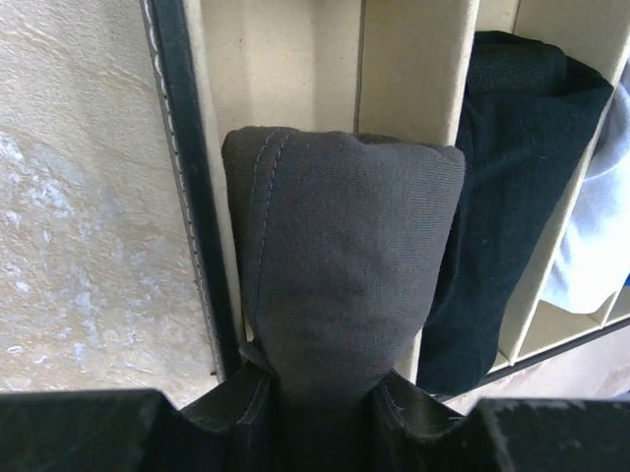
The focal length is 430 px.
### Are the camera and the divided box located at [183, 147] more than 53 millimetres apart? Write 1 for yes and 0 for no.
1

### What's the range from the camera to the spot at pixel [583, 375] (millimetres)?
~355 millimetres.

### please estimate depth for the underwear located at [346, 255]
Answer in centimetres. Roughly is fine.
~9 centimetres.

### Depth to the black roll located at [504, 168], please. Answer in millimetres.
~117 millimetres.

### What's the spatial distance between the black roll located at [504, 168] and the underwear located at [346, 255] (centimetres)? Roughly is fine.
~6 centimetres.

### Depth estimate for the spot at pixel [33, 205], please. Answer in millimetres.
~127 millimetres.

